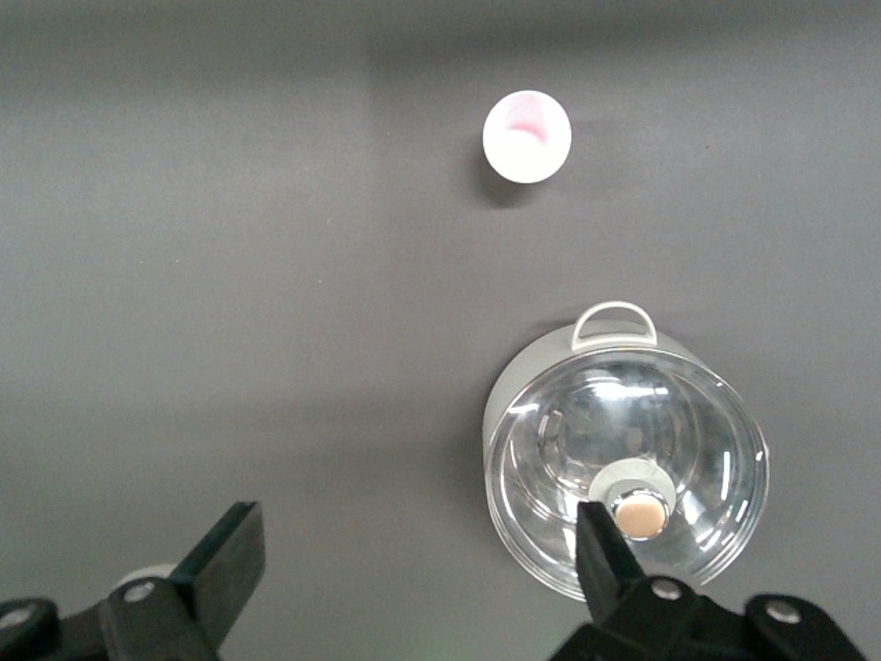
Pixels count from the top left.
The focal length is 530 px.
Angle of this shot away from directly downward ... 11 deg
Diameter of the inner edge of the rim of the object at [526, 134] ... 68mm
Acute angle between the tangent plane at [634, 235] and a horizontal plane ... 0 deg
